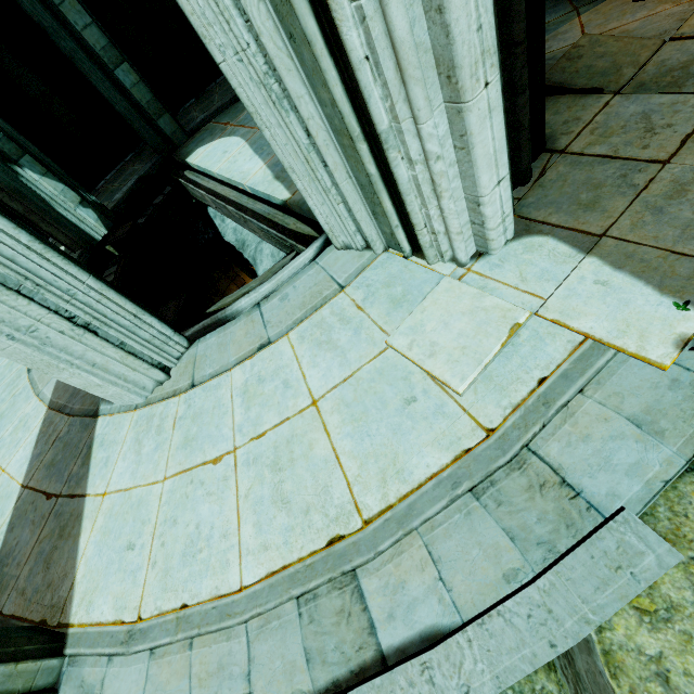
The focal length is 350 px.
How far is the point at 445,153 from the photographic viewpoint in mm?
2311

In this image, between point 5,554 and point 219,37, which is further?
point 5,554

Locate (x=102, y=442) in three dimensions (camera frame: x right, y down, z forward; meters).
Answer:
(-2.86, 1.12, 4.06)

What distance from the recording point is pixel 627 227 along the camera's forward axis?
252cm

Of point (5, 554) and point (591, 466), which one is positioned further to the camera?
point (5, 554)

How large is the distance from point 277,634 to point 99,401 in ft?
12.6

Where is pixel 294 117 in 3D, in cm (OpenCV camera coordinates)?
(-41, -179, 271)

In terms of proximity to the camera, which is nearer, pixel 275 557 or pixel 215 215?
pixel 275 557

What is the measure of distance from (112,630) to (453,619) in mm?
2687

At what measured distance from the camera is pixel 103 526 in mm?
3355

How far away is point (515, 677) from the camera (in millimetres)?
1575

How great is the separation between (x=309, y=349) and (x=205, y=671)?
242 cm

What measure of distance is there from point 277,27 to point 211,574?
12.3 ft

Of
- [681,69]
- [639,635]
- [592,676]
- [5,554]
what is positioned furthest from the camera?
[5,554]

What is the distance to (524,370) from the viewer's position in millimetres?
2350

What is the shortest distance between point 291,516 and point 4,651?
2.31m

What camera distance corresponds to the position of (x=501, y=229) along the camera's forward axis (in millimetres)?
2797

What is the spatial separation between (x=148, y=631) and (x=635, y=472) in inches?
135

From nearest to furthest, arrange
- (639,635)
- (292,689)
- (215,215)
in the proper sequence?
(639,635) < (292,689) < (215,215)

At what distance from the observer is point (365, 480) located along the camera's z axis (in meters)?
2.44

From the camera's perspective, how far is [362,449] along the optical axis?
2.57 metres

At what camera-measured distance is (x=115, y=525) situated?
329 centimetres

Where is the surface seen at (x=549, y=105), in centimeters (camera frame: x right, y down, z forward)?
(208, -248, 357)
